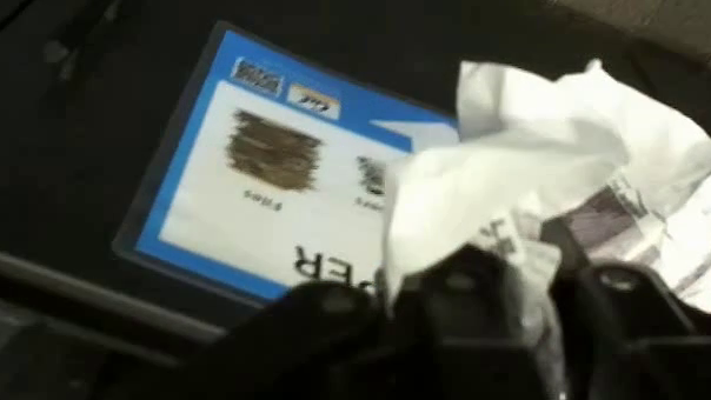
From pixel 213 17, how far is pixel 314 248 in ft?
0.667

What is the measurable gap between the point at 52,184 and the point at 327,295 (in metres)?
0.222

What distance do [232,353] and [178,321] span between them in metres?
0.194

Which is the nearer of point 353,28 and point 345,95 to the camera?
point 345,95

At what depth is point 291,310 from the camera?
0.394 ft

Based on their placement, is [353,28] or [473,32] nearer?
[353,28]

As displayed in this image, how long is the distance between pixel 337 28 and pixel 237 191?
23.7 cm

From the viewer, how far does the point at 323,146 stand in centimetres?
42.8

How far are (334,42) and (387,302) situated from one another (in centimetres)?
43.2

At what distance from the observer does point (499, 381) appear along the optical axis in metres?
0.099

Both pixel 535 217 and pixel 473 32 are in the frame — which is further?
pixel 473 32

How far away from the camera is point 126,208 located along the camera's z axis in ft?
1.075

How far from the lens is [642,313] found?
124 mm

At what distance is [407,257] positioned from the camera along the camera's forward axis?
141 mm

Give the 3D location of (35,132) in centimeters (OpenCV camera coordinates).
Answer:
(-12.7, -2.7, 34.0)

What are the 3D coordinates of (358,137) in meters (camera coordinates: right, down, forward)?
(0.001, -0.033, 0.453)

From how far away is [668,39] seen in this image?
95.6 cm

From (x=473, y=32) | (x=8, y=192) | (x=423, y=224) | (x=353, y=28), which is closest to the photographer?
(x=423, y=224)

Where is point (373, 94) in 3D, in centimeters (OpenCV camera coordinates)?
(1.0, -6.2, 50.4)

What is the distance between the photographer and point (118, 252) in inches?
12.12

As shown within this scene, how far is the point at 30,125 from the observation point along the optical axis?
34.2cm

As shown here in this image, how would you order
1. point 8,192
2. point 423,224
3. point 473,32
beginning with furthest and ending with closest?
point 473,32, point 8,192, point 423,224

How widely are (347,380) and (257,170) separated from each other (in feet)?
0.884
